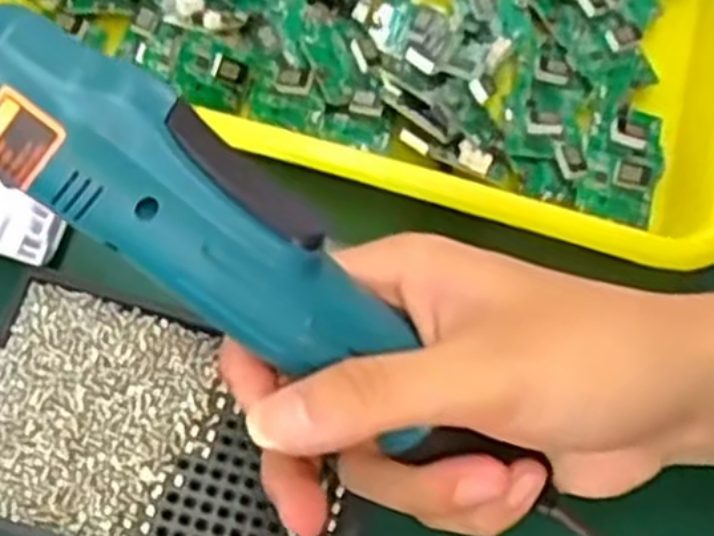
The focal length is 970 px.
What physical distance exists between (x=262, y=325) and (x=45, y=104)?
77 mm

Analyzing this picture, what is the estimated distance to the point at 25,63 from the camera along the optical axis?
222mm

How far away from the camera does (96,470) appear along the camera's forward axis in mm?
311

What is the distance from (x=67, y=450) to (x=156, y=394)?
3.5 cm

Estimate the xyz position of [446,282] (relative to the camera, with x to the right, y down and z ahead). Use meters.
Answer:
(0.024, 0.004, 0.271)

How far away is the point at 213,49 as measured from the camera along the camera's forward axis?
0.369 meters

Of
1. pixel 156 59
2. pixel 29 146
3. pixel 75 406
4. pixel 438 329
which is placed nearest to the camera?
pixel 29 146

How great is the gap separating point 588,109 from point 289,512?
0.719 ft

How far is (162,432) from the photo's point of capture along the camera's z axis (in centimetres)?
32.0

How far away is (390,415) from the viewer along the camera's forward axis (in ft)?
0.799

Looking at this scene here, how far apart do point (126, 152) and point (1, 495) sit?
13.6 cm

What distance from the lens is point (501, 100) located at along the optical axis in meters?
0.396

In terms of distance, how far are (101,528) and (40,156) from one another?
137 millimetres

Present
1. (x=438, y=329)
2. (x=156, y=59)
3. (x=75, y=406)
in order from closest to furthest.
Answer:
1. (x=438, y=329)
2. (x=75, y=406)
3. (x=156, y=59)

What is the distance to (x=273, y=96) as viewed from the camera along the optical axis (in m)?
0.380

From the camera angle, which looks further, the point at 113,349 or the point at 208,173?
the point at 113,349

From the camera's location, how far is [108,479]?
311 millimetres

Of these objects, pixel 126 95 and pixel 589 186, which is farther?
pixel 589 186

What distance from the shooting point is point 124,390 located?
1.052 ft

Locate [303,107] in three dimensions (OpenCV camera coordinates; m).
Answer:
(-0.021, -0.061, 0.379)

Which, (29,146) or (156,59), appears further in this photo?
(156,59)

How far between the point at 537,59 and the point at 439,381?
189 mm

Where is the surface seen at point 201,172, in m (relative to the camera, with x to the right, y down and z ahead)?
(-0.038, -0.023, 0.235)
